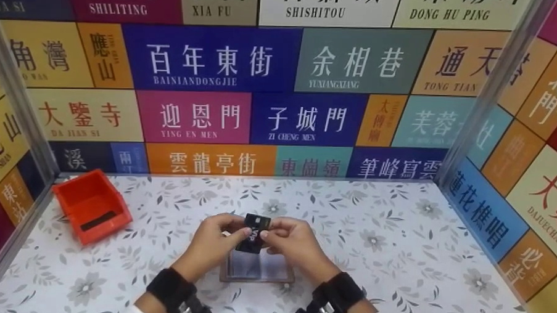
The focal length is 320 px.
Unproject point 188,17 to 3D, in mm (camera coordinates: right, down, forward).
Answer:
(-201, -311, 715)

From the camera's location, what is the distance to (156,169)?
0.972m

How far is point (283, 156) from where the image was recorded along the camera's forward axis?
3.276ft

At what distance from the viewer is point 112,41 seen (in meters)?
0.736

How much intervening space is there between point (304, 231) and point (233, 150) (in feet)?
1.356

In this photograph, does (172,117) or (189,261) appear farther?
(172,117)

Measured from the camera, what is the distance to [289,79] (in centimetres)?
85.0

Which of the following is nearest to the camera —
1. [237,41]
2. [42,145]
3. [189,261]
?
[189,261]

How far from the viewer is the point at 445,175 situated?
1.077 m

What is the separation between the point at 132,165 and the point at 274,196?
45.2cm

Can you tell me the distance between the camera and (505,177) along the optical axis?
0.882 metres

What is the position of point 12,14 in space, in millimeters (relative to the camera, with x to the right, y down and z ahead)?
(-600, -323, 674)

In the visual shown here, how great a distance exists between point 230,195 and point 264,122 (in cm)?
22.5

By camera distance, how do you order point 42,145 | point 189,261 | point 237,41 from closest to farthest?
point 189,261
point 237,41
point 42,145

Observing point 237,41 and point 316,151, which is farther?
point 316,151

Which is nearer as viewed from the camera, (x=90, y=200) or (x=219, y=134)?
(x=90, y=200)

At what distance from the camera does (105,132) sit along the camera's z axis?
2.901 ft

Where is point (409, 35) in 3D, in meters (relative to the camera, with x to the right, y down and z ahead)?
(0.302, -0.284, 0.820)

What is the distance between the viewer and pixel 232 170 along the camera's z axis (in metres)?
1.003

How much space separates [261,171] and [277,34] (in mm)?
411

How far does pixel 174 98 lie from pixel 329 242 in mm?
548

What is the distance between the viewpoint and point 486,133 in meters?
0.949

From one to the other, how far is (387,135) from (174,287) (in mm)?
735
